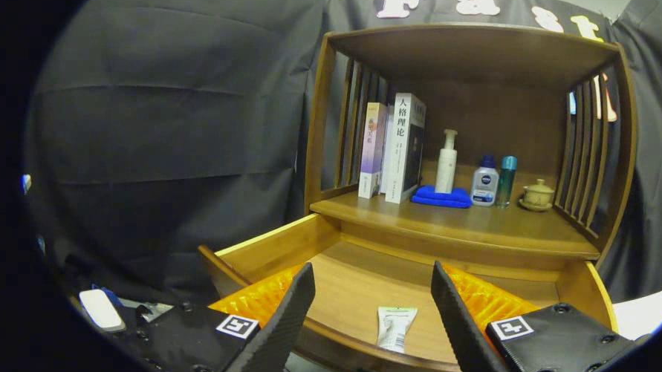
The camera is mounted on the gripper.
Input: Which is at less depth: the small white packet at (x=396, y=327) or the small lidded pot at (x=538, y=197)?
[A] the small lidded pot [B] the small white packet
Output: [B] the small white packet
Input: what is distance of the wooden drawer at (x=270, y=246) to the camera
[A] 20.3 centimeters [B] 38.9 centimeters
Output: [B] 38.9 centimeters
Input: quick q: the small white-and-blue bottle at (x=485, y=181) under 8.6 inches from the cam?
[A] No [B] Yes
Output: [A] No
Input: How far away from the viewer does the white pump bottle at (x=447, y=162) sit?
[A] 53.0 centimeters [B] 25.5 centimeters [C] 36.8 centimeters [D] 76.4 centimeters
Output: [A] 53.0 centimeters
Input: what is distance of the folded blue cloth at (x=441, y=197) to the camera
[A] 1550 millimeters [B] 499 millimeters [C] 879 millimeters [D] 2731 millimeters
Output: [B] 499 millimeters
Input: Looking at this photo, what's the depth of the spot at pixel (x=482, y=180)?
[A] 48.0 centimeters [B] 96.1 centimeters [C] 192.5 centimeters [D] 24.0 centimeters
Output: [A] 48.0 centimeters
